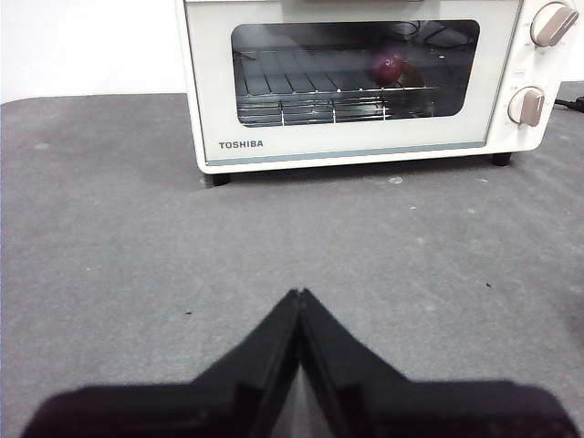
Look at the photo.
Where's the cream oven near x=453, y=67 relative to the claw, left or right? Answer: Right
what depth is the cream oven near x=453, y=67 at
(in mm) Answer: Approx. 387 mm
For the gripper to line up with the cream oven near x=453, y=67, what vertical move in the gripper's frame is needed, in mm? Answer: Up by 67 mm
